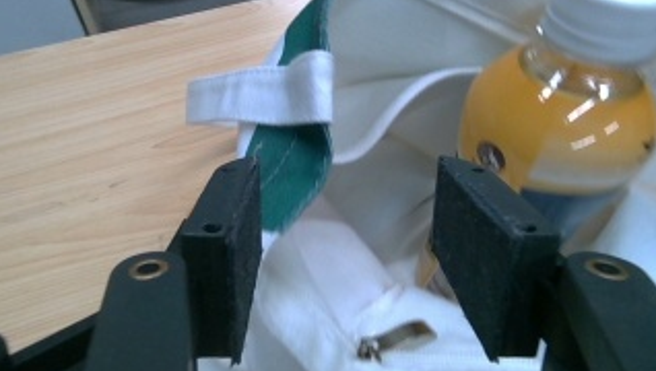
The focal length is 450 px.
Along the viewing direction, how far away is the bottle? Answer: 134 mm
